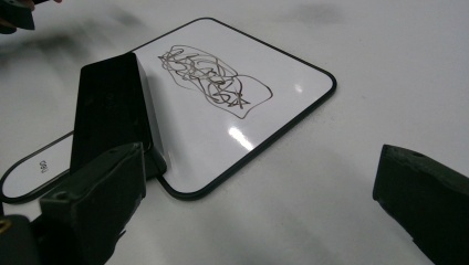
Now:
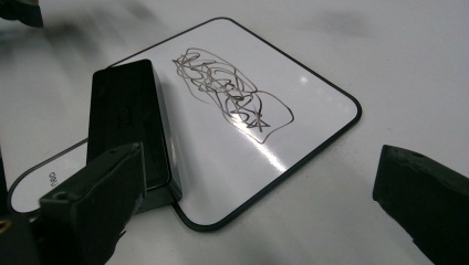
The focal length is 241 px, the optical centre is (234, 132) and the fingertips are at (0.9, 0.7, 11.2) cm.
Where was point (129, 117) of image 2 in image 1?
[114, 100]
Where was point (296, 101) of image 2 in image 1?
[275, 80]
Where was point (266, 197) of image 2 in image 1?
[247, 164]
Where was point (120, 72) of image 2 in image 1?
[106, 64]
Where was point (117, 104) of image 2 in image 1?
[103, 90]
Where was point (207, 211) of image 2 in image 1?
[190, 180]
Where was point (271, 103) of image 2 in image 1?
[251, 84]
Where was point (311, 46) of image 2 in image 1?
[289, 35]
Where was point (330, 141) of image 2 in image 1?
[307, 112]
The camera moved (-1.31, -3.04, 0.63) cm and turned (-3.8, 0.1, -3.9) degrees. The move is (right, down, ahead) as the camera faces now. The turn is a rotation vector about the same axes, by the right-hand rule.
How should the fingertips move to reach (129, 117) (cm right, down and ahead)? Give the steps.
Match in image 1: (114, 100)
Lens distortion: small
Without the rotation = (114, 100) rotated by (3.8, -0.1, 3.9) degrees = (115, 75)
Parallax in y = 75 - 117 = -42 px
Pixels from centre = 75 - 132 = -57 px
Depth = (focal length · move down - pixels from centre · move ahead) / parallax = (241 · (-3.04) - (-57) · 0.63) / (-42) = (-732.64 - (-35.91)) / (-42) = -696.73 / (-42) = 16.6 cm
Right of the camera = (x - centre x) · depth / focal length = (129 - 234) · 16.6 / 241 = -7.2 cm
Down from the camera = (y - centre y) · depth / focal length = (117 - 132) · 16.6 / 241 = -1.0 cm
From the fingertips = (right, down, depth) - fingertips = (-7.2, -1.0, 16.6) - (0.9, 0.7, 11.2) = (-8.1, -1.7, 5.4) cm
Between the fingers? no
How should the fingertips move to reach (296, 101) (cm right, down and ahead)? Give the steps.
Match in image 1: (275, 80)
Lens distortion: small
Without the rotation = (275, 80) rotated by (3.8, -0.1, 3.9) degrees = (279, 66)
Parallax in y = 66 - 101 = -35 px
Pixels from centre = 66 - 132 = -66 px
Depth = (focal length · move down - pixels from centre · move ahead) / parallax = (241 · (-3.04) - (-66) · 0.63) / (-35) = (-732.64 - (-41.58)) / (-35) = -691.06 / (-35) = 19.7 cm
Right of the camera = (x - centre x) · depth / focal length = (296 - 234) · 19.7 / 241 = 5.1 cm
Down from the camera = (y - centre y) · depth / focal length = (101 - 132) · 19.7 / 241 = -2.5 cm
From the fingertips = (right, down, depth) - fingertips = (5.1, -2.5, 19.7) - (0.9, 0.7, 11.2) = (4.2, -3.2, 8.5) cm
Between the fingers? no
